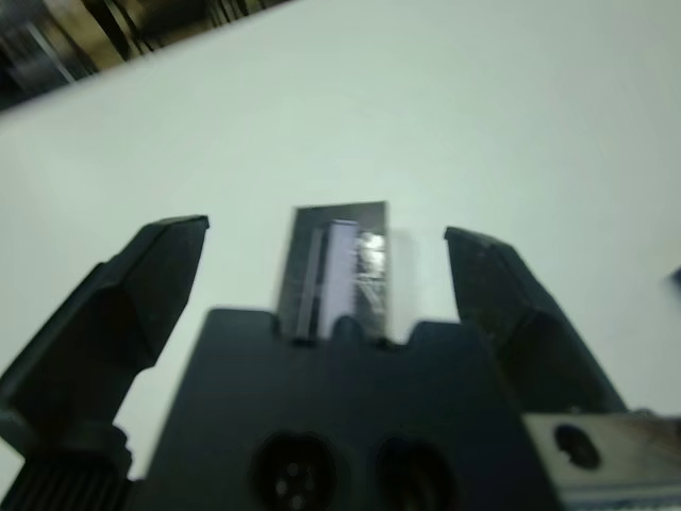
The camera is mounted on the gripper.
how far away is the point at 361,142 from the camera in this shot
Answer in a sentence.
The camera depth at the point at 361,142 is 9.5 inches.
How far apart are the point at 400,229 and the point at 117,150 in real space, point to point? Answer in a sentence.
Between the point at 400,229 and the point at 117,150, the distance is 11.4 inches.
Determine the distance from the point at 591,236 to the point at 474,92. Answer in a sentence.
The vector from the point at 591,236 to the point at 474,92 has a length of 5.8 inches.
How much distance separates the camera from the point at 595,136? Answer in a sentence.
The point at 595,136 has a depth from the camera of 7.7 inches.
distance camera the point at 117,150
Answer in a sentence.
The depth of the point at 117,150 is 12.2 inches.
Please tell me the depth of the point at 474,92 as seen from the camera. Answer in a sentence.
The point at 474,92 has a depth from the camera of 9.7 inches.
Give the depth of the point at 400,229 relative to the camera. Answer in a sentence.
From the viewpoint of this photo, the point at 400,229 is 7.4 inches away.
